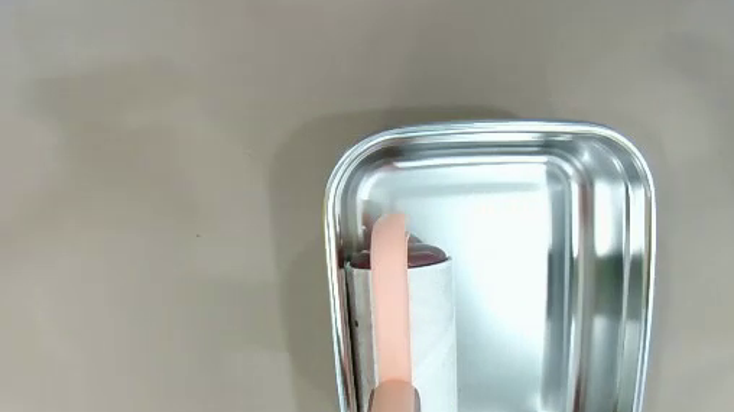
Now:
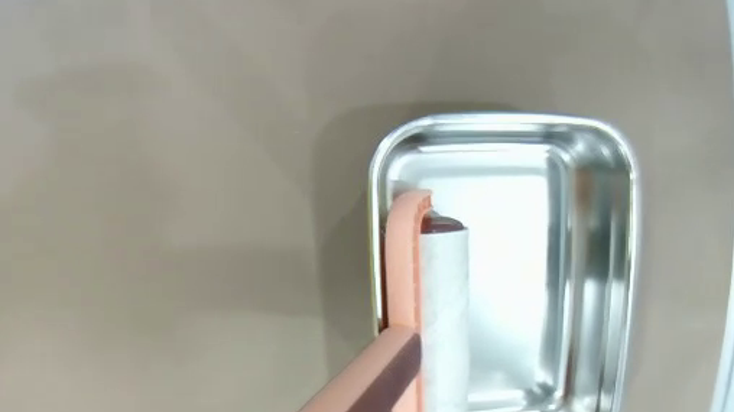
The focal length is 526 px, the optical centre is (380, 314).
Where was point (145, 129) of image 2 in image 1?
[87, 151]
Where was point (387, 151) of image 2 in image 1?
[348, 169]
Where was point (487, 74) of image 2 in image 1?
[474, 72]
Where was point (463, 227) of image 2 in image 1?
[445, 257]
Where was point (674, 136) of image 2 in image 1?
[694, 139]
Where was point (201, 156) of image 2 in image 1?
[147, 180]
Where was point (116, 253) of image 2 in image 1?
[64, 290]
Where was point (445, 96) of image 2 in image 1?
[425, 99]
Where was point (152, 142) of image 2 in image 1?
[95, 165]
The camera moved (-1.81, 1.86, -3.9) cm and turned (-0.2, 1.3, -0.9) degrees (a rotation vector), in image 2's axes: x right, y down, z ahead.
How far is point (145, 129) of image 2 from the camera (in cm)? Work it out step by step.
In image 1: (87, 151)
Lens distortion: too large to triangulate
Depth ≈ 25.7 cm
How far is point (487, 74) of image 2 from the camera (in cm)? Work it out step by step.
In image 1: (474, 72)
Lens distortion: too large to triangulate
Depth ≈ 26.1 cm
